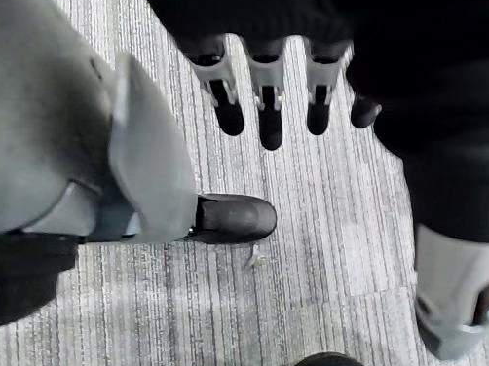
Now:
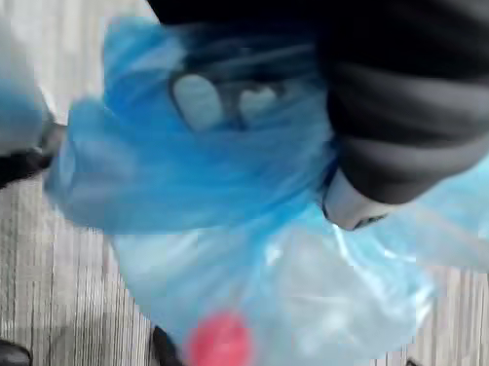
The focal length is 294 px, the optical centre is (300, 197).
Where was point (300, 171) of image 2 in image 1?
out of view
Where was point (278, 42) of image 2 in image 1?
moved
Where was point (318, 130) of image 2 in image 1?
out of view
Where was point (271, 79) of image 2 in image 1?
moved
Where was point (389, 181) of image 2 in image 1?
on the gripper
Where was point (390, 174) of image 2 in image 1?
on the gripper
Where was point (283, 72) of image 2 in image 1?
moved
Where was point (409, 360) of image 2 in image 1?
out of view
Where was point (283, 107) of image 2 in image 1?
out of view
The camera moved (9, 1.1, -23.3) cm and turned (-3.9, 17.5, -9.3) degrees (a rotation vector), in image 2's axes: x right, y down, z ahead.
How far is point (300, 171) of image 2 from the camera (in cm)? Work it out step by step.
In image 1: out of view, so can't triangulate
Depth by eye ≈ 9.7 cm
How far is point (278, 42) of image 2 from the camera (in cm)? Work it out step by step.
In image 1: it moved, so can't triangulate
Depth by eye ≈ 7.4 cm
